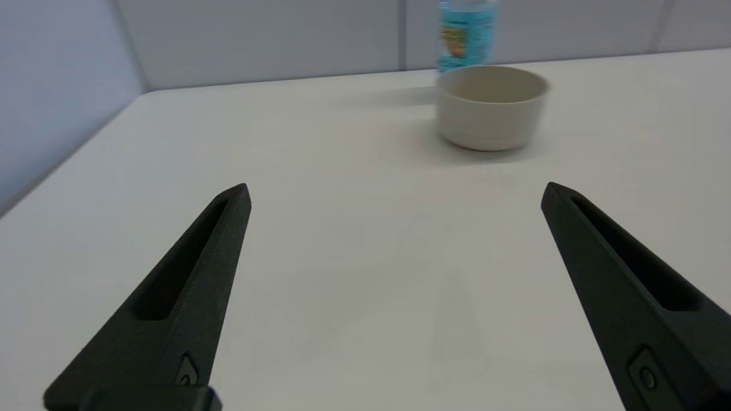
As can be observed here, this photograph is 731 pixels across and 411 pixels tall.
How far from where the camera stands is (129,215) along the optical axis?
1.153 ft

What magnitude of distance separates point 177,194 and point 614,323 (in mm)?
374

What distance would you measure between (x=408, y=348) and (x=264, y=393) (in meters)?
0.083

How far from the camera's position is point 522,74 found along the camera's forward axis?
421mm

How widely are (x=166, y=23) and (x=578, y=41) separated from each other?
629mm

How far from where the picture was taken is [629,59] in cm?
60.8

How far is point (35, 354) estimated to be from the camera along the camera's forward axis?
238mm

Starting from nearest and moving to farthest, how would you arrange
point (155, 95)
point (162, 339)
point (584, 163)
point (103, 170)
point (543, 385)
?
point (162, 339) < point (543, 385) < point (584, 163) < point (103, 170) < point (155, 95)

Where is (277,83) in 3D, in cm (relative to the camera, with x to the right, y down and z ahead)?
(-13.7, -19.1, 61.6)

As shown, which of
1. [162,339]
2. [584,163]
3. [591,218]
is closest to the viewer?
[162,339]

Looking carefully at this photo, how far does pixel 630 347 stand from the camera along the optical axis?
0.261 ft

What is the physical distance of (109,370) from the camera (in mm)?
64

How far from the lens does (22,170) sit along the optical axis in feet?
1.350

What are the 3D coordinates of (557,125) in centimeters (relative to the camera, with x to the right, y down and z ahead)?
(21.7, -9.1, 43.8)

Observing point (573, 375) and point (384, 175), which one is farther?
point (384, 175)

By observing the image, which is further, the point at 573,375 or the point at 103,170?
the point at 103,170

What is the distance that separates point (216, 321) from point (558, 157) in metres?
0.375

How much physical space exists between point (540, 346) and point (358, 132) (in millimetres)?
309

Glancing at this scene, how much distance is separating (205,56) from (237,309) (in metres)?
0.484

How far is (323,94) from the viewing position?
0.564m

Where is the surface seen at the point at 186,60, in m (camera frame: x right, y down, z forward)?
(-0.274, -0.223, 0.603)

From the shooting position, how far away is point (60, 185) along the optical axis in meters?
0.404

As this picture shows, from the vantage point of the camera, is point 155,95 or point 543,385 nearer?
point 543,385
